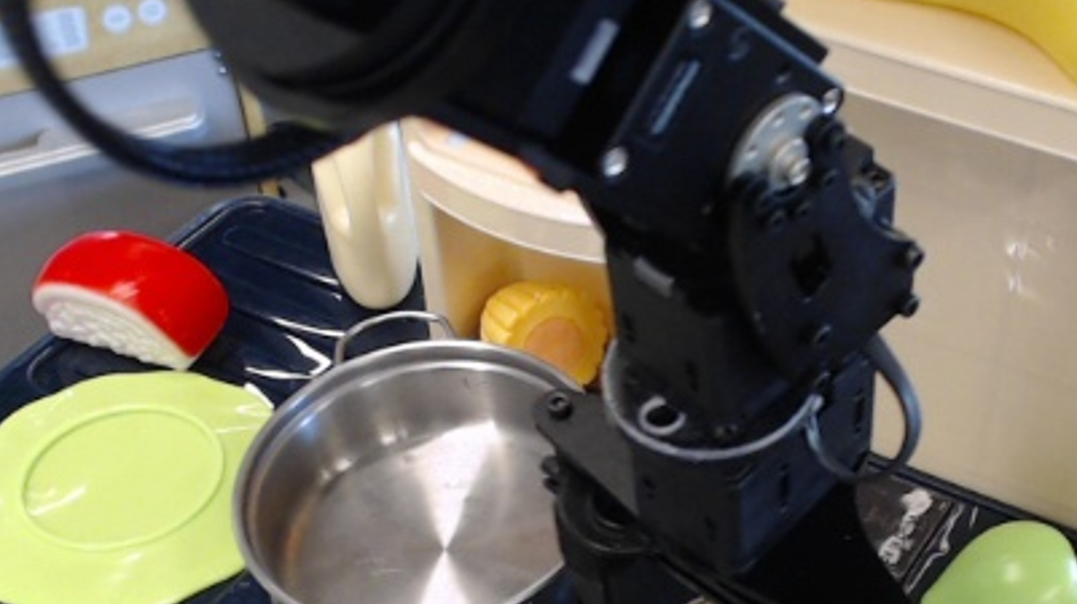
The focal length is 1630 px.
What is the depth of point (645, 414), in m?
0.296
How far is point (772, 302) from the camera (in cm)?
25.9
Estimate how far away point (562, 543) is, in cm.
36.9
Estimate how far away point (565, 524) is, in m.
0.360
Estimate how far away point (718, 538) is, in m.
0.319
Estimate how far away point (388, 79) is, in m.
0.173
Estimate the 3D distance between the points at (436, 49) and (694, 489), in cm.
15.0
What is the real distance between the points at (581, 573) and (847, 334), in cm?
11.3
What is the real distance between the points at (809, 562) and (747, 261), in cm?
9.7
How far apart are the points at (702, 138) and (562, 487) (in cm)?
14.9
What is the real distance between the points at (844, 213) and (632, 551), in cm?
13.5
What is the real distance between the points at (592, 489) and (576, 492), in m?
0.004
